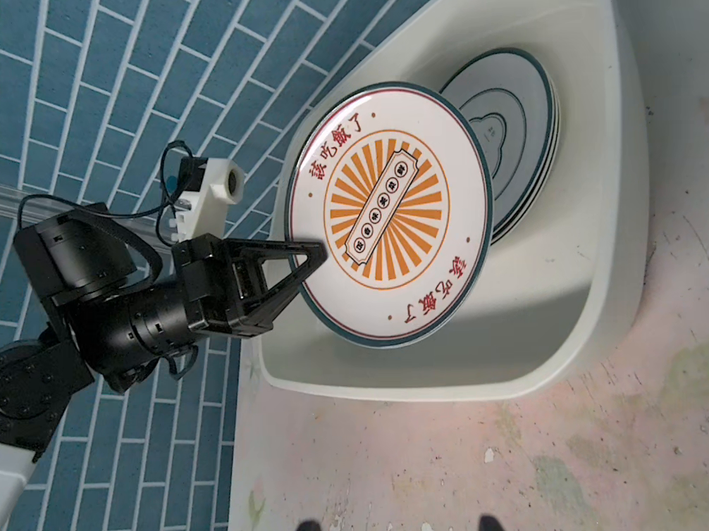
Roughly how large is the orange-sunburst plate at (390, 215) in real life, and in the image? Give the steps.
Real size ~ 18.6 cm
Edge pixels: (388, 84), (388, 346)
Size in pixels = 346 - 84 = 262 px
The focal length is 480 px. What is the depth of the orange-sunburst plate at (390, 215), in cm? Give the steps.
Distance = focal length * real size / size in pixels = 480 * 18.6 / 262 = 34.1 cm
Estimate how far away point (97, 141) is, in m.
0.68
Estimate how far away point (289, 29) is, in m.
0.53
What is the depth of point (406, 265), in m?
0.35
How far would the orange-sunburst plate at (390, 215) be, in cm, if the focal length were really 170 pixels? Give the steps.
Distance = focal length * real size / size in pixels = 170 * 18.6 / 262 = 12.1 cm
